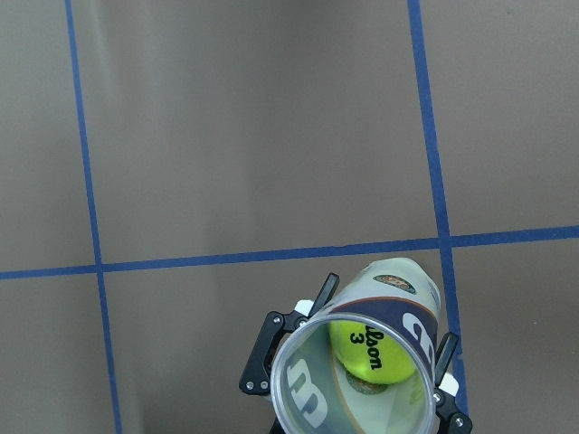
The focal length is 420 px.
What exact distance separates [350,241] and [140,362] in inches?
11.73

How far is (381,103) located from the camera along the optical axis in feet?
1.270

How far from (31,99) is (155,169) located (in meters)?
0.216

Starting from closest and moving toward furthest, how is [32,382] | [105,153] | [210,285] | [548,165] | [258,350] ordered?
[258,350], [548,165], [210,285], [105,153], [32,382]

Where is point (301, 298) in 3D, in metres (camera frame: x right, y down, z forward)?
(0.012, 0.085, 0.424)

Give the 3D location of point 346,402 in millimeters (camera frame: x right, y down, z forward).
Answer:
(30, 98, 218)

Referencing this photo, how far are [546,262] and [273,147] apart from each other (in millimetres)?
267

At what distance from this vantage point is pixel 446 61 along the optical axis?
36.6cm

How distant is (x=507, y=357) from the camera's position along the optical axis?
14.20 inches

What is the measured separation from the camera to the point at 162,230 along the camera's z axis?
1.575 ft

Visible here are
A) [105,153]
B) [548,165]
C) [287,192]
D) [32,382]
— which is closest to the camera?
[548,165]

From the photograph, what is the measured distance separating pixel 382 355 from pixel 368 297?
0.115 feet

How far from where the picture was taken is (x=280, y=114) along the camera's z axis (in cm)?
42.2

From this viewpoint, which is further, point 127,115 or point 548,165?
point 127,115

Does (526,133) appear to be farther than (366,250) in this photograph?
No

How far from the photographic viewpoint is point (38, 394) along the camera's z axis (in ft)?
1.855

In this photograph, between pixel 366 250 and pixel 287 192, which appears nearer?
pixel 366 250

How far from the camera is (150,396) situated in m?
0.499

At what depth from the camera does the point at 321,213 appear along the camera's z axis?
0.413 meters

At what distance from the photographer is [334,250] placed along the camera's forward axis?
1.346 ft

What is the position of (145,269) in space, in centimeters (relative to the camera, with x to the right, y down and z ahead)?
(-17.0, 6.4, 49.2)

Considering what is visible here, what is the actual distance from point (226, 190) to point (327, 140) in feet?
0.397

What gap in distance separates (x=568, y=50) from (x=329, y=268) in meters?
0.273
